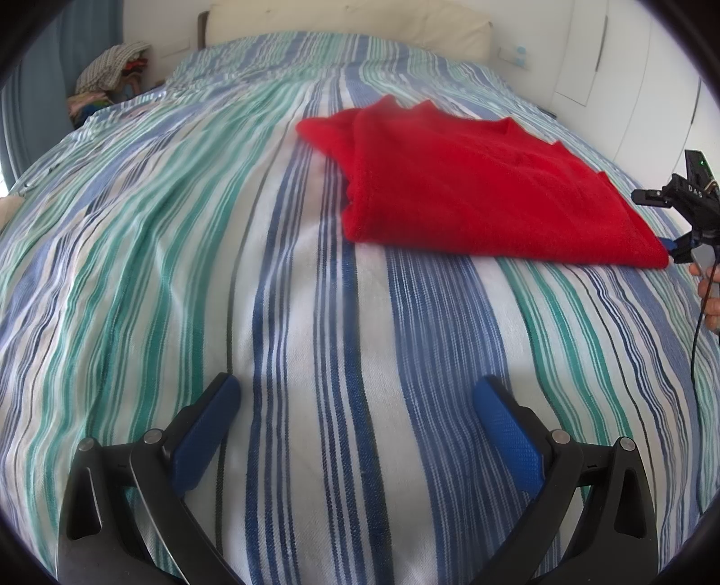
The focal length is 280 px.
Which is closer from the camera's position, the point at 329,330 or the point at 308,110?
the point at 329,330

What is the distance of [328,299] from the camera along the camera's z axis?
11.1 cm

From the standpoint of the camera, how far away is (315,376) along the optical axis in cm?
9.0

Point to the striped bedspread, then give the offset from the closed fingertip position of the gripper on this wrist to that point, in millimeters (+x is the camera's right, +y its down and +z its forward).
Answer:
(224, 251), offset (-63, -57, -8)

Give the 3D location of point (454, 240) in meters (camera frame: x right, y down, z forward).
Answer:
(0.049, -0.028, 0.130)

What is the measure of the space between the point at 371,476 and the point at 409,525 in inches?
0.82

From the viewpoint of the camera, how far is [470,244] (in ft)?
0.43

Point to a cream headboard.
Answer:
(351, 20)

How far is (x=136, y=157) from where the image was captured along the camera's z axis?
0.653 feet

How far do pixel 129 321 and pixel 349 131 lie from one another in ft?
0.62

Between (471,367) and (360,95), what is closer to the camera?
(471,367)

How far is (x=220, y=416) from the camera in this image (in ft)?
0.25

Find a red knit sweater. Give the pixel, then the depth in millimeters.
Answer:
[476, 189], 148 millimeters

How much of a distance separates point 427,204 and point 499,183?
65 mm

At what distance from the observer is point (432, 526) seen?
0.06 metres

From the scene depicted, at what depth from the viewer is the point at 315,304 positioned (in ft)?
0.36

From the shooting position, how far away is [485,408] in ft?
0.28

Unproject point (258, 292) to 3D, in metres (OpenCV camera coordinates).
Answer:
(-0.040, -0.002, 0.109)

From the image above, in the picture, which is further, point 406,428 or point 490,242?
point 490,242
